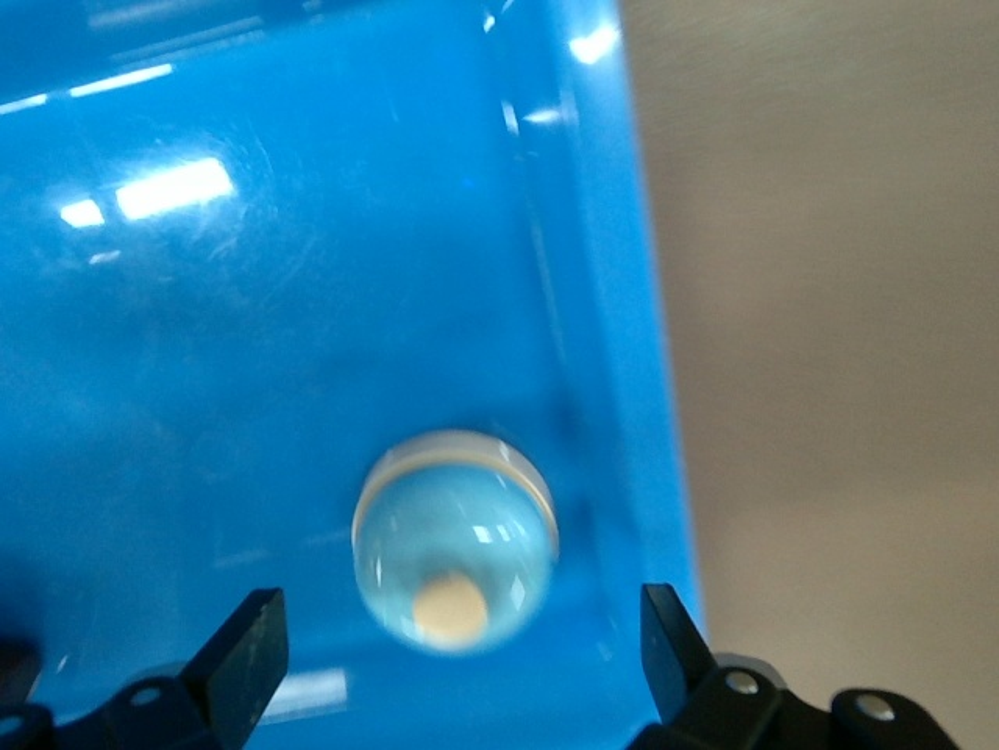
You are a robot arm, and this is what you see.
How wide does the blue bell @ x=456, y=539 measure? 6.1 centimeters
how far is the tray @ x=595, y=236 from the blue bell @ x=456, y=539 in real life 8.6 centimeters
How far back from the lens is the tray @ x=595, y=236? 14.2 centimeters
